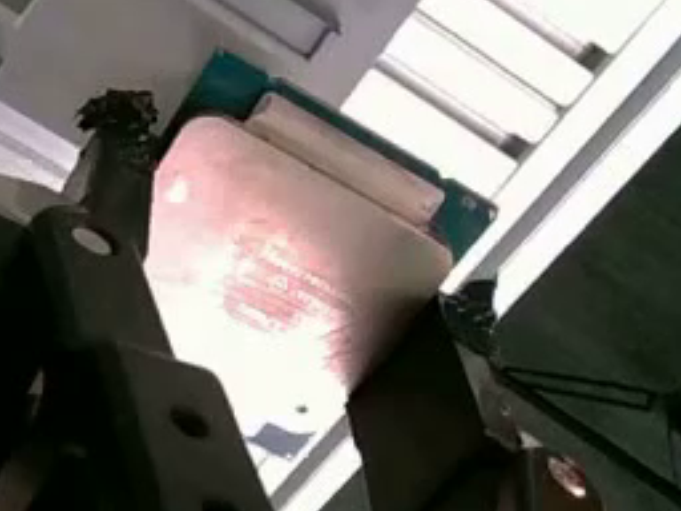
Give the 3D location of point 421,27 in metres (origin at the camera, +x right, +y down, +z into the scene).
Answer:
(0.026, -0.077, 0.373)

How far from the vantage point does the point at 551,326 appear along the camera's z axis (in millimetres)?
1441

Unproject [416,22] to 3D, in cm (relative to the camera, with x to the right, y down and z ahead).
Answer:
(2.5, -7.9, 37.3)

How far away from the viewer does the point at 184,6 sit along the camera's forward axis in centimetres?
35.7

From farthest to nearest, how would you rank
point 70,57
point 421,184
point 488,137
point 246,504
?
point 488,137
point 70,57
point 421,184
point 246,504

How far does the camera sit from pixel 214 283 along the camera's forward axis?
0.473ft

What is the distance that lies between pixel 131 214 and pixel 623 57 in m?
0.293

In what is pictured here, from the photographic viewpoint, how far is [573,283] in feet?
4.641

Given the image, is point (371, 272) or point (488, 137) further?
point (488, 137)

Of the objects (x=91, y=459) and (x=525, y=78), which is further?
(x=525, y=78)

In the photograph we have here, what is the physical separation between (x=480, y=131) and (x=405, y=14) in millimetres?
55

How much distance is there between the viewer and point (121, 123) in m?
0.137

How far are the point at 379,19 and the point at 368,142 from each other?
0.231m

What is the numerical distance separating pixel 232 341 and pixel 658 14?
272 millimetres

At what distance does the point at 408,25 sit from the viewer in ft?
1.221

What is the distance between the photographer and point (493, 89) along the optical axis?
15.19 inches

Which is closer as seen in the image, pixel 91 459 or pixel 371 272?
pixel 91 459

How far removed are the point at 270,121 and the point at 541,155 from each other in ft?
0.906

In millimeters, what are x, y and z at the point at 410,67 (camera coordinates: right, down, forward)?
(23, -65, 380)

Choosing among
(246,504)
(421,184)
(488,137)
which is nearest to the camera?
(246,504)

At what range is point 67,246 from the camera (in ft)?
0.342

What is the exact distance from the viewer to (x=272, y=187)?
0.453 feet

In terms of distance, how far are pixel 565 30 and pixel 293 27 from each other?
95 mm
